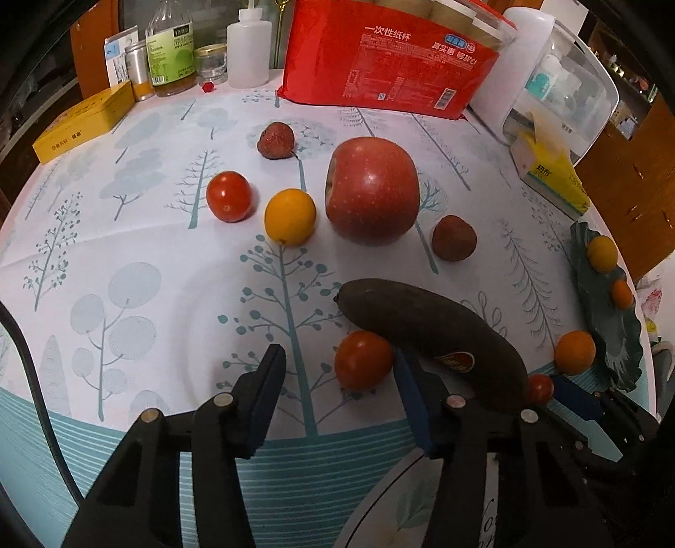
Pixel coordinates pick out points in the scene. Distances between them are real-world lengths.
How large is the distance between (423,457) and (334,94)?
1.154 ft

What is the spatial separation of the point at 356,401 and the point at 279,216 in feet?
0.359

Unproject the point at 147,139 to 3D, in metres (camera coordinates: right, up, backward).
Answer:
(-0.210, 0.163, -0.198)

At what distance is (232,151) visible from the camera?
19.9 cm

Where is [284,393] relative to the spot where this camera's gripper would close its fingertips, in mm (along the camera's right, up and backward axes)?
(-26, -20, 8)

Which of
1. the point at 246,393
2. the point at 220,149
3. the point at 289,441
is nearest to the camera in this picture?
the point at 246,393

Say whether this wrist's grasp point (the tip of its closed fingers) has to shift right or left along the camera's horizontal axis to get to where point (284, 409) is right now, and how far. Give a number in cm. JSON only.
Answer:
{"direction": "left", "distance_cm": 2.6}

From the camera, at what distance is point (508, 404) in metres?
0.115

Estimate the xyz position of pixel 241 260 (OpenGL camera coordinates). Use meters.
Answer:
(-0.058, 0.015, -0.152)

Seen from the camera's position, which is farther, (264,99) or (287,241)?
(264,99)

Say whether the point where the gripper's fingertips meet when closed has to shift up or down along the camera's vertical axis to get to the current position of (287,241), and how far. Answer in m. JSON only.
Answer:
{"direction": "up", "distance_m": 0.061}

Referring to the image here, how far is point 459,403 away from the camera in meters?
0.072

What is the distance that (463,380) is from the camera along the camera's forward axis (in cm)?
14.0

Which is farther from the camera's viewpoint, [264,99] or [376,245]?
[264,99]

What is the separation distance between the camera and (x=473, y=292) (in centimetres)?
17.1

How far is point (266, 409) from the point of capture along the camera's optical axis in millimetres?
85

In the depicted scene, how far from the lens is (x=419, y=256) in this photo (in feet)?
0.580

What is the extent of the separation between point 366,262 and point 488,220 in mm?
144

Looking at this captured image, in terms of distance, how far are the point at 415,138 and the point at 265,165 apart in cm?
18.0

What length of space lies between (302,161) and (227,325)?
5.90 inches

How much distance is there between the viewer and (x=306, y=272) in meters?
0.156

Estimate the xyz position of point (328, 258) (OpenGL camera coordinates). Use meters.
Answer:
(-0.005, 0.017, -0.163)

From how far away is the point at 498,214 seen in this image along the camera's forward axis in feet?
0.731

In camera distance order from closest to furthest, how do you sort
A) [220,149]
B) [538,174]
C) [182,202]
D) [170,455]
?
[170,455]
[182,202]
[220,149]
[538,174]

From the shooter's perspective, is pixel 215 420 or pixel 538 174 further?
pixel 538 174

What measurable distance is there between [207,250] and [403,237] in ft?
0.441

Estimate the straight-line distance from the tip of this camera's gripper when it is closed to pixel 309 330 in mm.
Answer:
20
